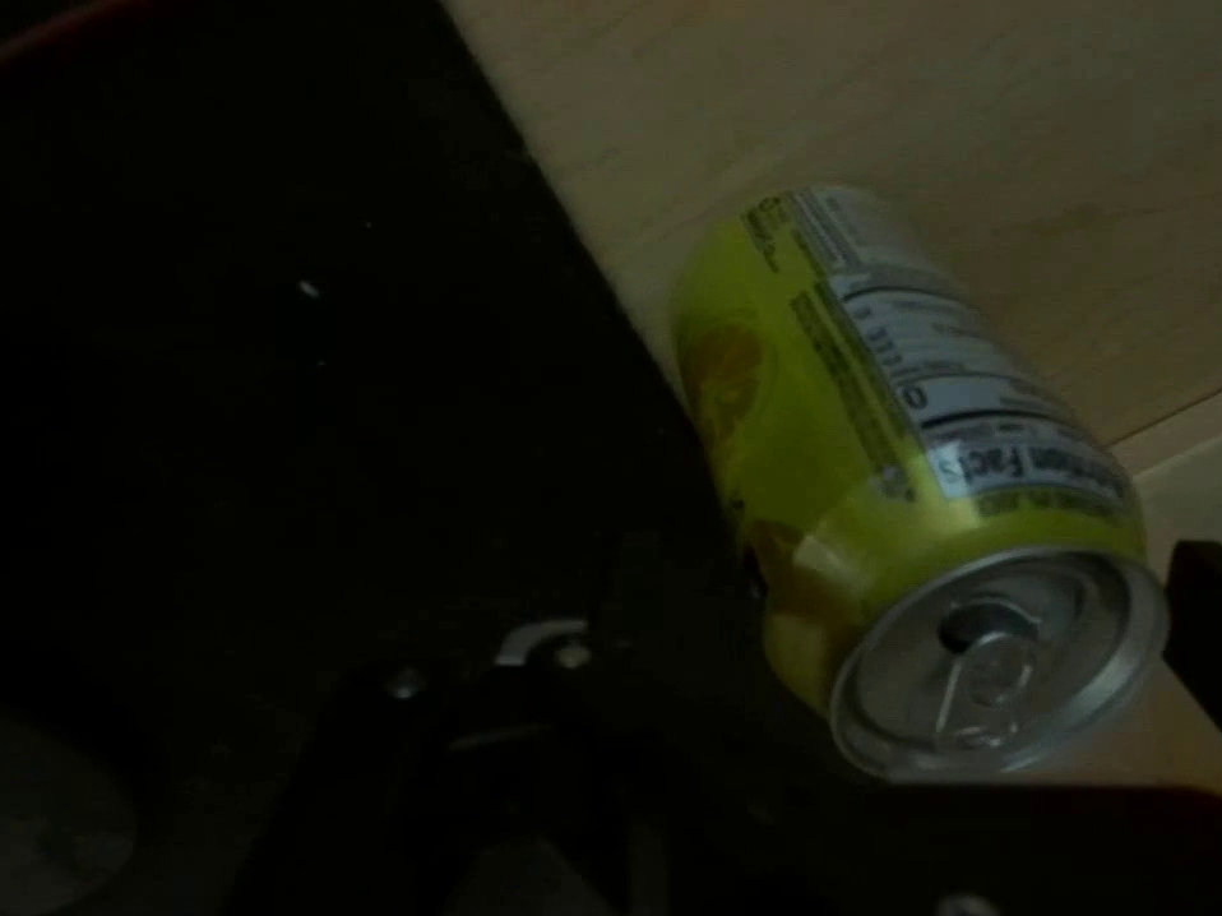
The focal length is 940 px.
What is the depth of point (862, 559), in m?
0.14
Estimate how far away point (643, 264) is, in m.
0.23
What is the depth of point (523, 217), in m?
0.21
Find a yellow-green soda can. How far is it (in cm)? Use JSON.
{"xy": [871, 417], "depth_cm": 14.6}
